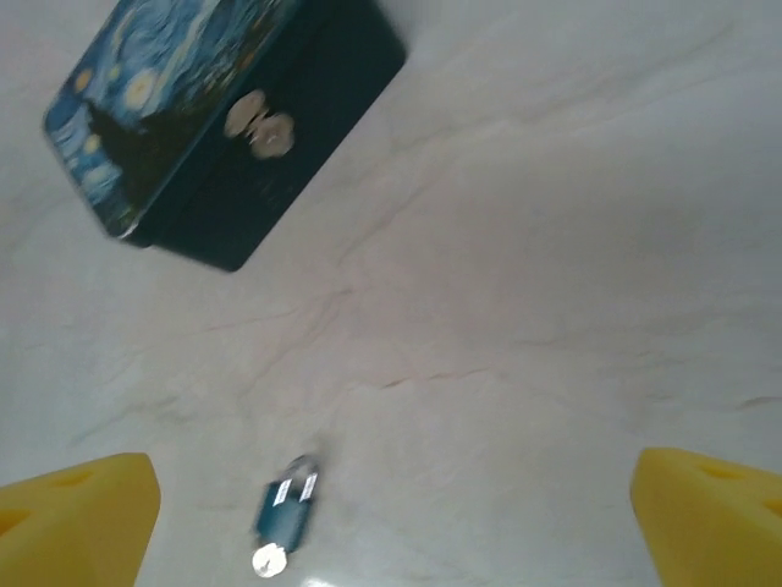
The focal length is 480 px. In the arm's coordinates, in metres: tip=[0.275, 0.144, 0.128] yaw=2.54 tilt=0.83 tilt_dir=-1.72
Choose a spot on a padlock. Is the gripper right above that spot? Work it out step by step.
Padlock: pixel (284, 519)
Spot straight below the gripper: (516, 449)
Error right in the image ≈ -0.110 m
Error up in the image ≈ -0.033 m
Image right, in the arm's axes = (cos(yaw), sin(yaw)) = (cos(2.54), sin(2.54)) = (-0.824, 0.566)
Image up, in the arm's axes = (-sin(yaw), cos(yaw)) = (-0.566, -0.824)
Move = error right × image right + error up × image up = -0.110 × (-0.824, 0.566) + (-0.033) × (-0.566, -0.824) = (0.109, -0.035) m
Target = tip + move = (0.275, 0.144) + (0.109, -0.035) = (0.384, 0.109) m
Distance to move = √(0.109² + (-0.035)²) = 0.114 m
Lined up (within 0.02 m)? 0.114 ≥ 0.02, so no
